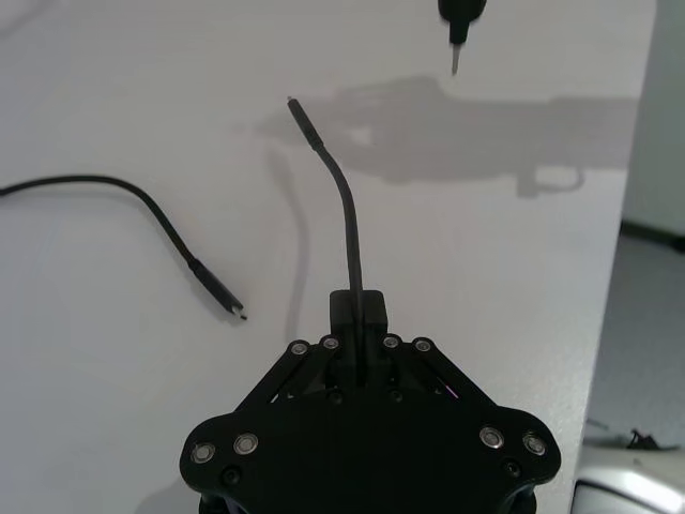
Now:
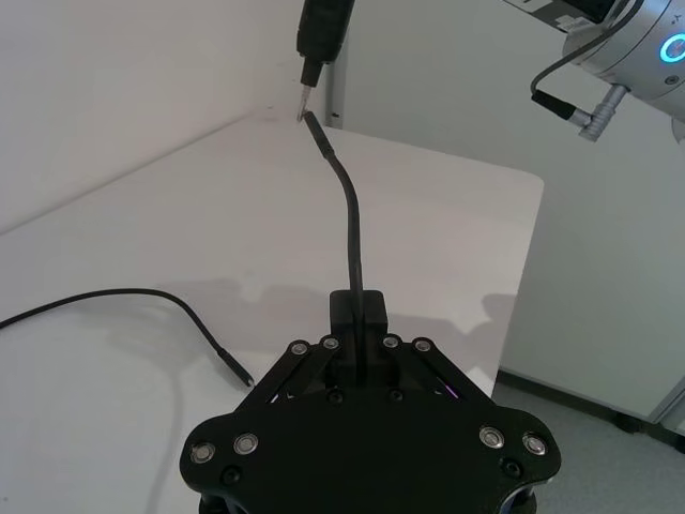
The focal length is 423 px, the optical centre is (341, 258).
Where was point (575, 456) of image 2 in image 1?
[623, 284]
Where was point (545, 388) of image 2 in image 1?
hidden
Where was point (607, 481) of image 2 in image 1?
[655, 304]
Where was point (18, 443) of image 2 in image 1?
out of view
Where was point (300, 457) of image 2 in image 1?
on the gripper
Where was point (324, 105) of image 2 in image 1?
out of view
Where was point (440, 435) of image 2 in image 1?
on the gripper
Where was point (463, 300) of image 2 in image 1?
[552, 123]
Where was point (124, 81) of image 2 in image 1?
out of view
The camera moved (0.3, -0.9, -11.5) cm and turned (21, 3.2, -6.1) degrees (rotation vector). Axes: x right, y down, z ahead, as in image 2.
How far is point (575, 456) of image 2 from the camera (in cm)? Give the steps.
Same point in image 1: (623, 284)
Lens distortion: small
Corrected for the turn = (623, 284) rotated by (-21, -3.2, 6.1) degrees = (605, 479)
Disparity in x = 605 - 575 = 30 px
Pixels from centre = 605 - 341 = 264 px
Depth = (focal length × move right - pixels from centre × move ahead) / disparity = (423 × 0.3 - 264 × (-11.5)) / 30 = (126.9 - (-3036)) / 30 = 3162.9 / 30 = 105.4 cm
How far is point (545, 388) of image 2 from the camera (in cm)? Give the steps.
Same point in image 1: hidden, so can't triangulate
Depth ≈ 121.4 cm
